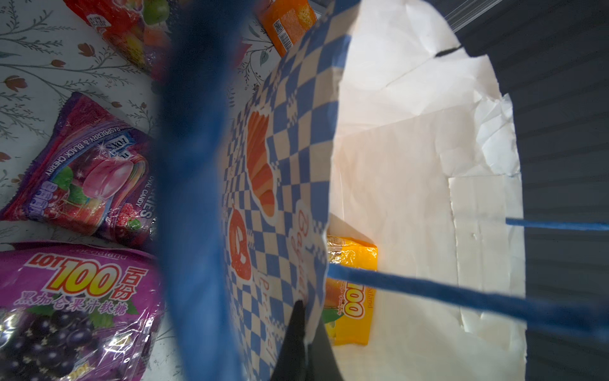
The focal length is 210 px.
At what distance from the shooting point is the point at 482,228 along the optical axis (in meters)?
0.194

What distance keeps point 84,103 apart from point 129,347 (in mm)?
245

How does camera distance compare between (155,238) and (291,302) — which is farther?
(155,238)

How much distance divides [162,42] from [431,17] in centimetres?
29.7

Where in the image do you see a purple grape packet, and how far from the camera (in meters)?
(72, 297), 0.185 meters

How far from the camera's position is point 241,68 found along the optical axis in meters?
0.365

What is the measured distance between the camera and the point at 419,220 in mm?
229

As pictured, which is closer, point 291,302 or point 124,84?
point 291,302

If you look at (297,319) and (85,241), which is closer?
(297,319)

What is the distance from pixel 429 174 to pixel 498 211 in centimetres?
6.1

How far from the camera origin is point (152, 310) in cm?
21.7

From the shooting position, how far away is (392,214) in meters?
0.247

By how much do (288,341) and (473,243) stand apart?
0.682 feet

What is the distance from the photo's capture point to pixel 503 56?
0.534 metres

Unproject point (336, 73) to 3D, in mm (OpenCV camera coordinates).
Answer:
(10, -35, 68)

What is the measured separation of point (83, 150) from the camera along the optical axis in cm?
22.9

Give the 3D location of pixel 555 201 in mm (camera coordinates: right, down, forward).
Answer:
(564, 21, 478)

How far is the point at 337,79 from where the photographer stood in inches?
2.68
